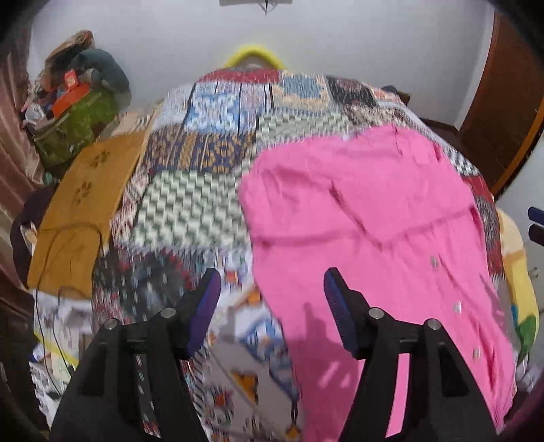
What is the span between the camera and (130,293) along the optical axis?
0.649 feet

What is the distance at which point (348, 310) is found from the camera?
3.09 inches

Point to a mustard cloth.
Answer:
[85,203]

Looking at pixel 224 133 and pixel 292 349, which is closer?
pixel 292 349

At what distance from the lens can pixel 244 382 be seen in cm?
14.8

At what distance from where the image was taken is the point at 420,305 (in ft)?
0.48

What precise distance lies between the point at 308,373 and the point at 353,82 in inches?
29.03

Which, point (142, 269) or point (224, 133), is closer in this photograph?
point (142, 269)

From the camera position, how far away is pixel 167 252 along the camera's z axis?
0.798 feet

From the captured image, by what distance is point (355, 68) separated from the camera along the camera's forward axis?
1109 mm

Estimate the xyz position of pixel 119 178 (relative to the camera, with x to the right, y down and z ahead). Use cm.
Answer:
(-36.4, -9.8, 39.0)

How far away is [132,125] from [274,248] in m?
0.74

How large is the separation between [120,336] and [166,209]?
0.30 meters

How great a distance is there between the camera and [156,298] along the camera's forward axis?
0.667ft

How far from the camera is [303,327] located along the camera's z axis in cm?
15.9

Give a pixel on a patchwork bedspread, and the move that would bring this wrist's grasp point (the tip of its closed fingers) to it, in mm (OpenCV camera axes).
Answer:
[204, 176], offset (-130, -117, 248)

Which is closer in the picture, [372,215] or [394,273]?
[394,273]

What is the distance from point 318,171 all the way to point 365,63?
4.757 ft

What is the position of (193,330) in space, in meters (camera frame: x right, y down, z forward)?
(-0.031, 0.043, 0.069)
